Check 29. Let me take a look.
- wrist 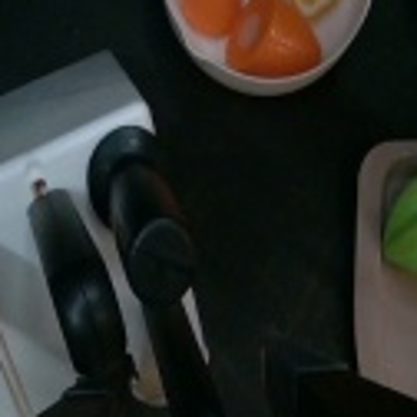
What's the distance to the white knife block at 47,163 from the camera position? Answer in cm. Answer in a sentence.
In this image, the depth of the white knife block at 47,163 is roughly 14.7cm.
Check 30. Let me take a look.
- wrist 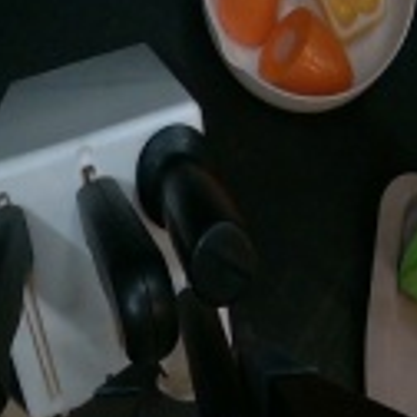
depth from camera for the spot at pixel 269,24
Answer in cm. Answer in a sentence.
The z-distance from the camera to the spot at pixel 269,24 is 30.7cm.
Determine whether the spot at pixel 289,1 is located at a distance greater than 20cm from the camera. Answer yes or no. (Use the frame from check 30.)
yes
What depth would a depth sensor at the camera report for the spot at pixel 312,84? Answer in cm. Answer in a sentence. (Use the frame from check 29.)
The spot at pixel 312,84 sits 30.1cm from the camera.
